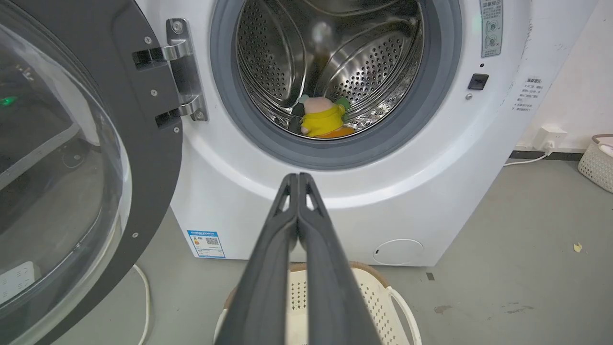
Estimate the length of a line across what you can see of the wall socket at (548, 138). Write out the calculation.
Real size ≈ 10.9 cm
Opposite edges: (542, 149), (556, 126)
Size in the image = sqrt((556 - 542)^2 + (149 - 126)^2) = 27 px
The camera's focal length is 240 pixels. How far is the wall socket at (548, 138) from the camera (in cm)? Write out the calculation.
Depth = focal length * real size / size in the image = 240 * 10.9 / 27 = 96.9 cm
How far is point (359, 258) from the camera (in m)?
0.586
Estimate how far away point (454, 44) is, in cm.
30.3
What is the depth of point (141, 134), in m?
0.289
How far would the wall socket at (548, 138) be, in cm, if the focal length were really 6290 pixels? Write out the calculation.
Depth = focal length * real size / size in the image = 6290 * 10.9 / 27 = 2539.3 cm
